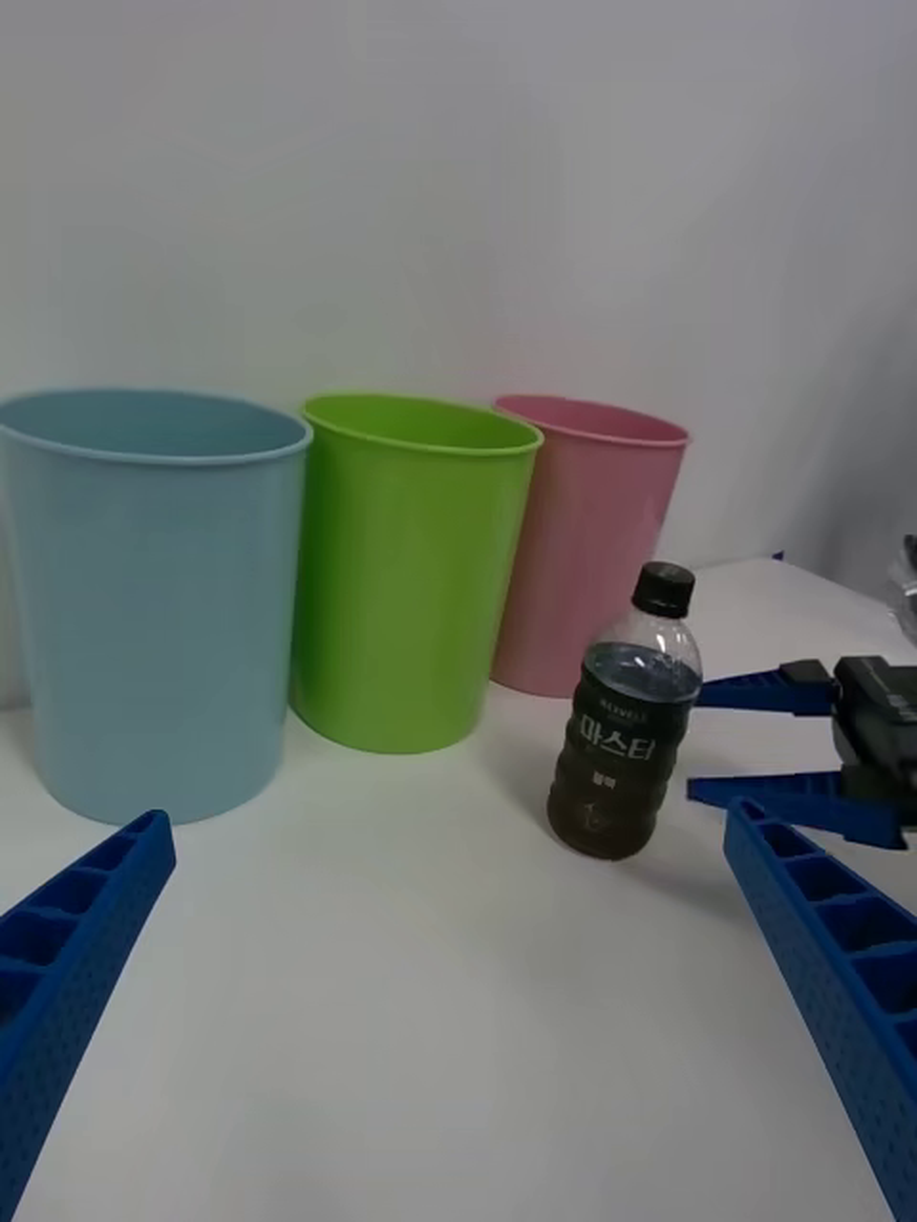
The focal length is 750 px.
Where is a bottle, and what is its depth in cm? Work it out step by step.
Position in the image: (631, 707)
Opposite edges: (583, 852), (677, 565)
Size in pixels = √((677 - 583)² + (852 - 565)²) = 302 px
Real size ≈ 17.5 cm
Distance from the camera = focal length · real size / size in pixels = 750 · 17.5 / 302 = 43.5 cm
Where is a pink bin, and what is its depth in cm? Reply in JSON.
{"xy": [600, 493], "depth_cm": 54.6}
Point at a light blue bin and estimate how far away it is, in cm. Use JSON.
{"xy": [153, 575], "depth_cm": 35.9}
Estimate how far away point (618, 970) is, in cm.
36.7
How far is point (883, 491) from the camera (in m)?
1.141
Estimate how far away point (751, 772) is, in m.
0.539
